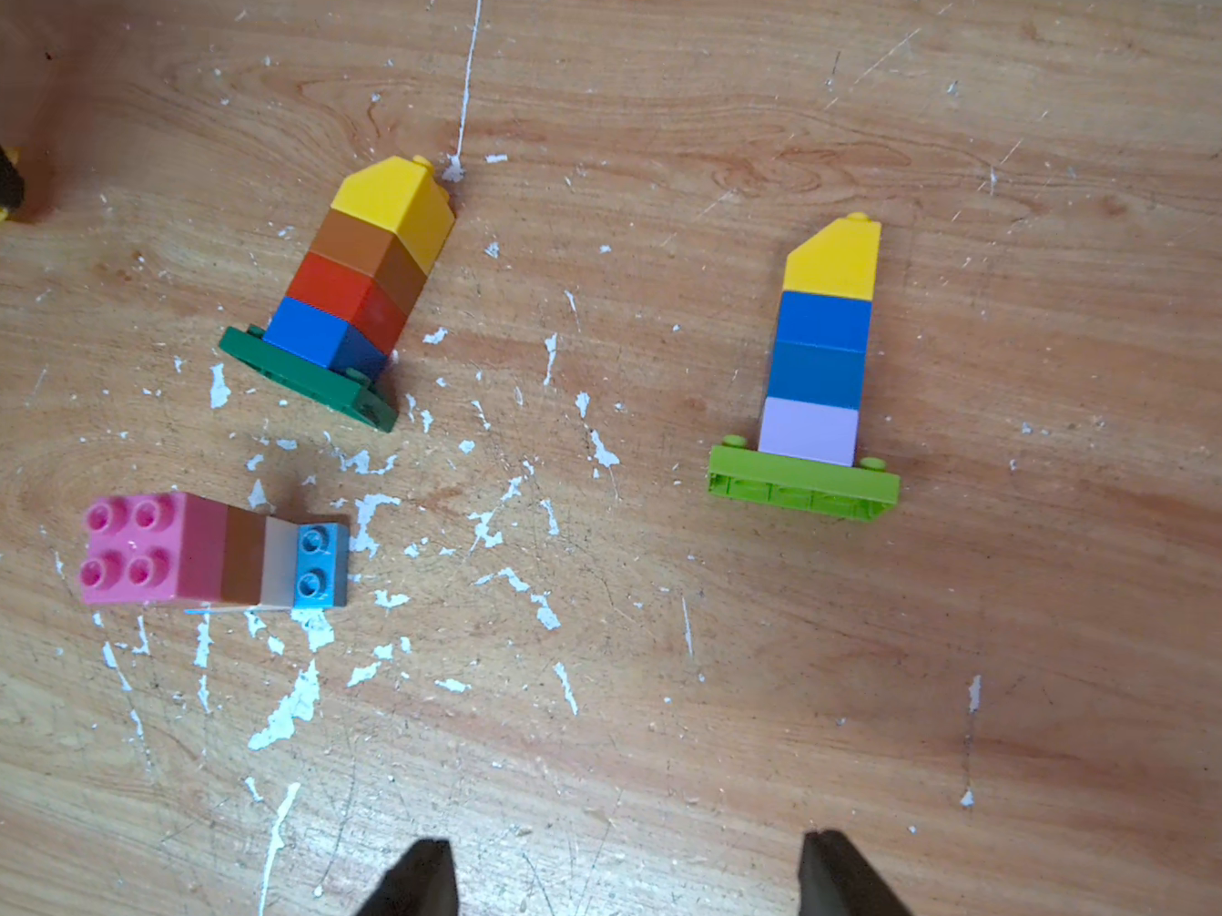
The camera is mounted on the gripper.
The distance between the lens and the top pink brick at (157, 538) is 19.1 cm.
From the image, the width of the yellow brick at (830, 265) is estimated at 2.9 cm.
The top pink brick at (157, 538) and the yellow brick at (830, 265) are 24.1 cm apart.
